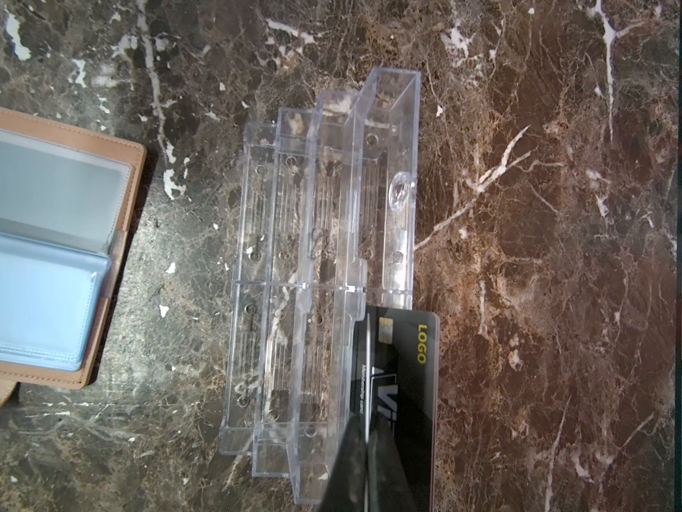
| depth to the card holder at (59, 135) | 8.3 inches |
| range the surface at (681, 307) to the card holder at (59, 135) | 22.0 inches |
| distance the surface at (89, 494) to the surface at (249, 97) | 11.0 inches |
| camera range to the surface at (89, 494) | 7.9 inches |
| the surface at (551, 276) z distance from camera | 9.4 inches |
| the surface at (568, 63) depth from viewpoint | 10.2 inches |
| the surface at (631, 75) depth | 10.4 inches |
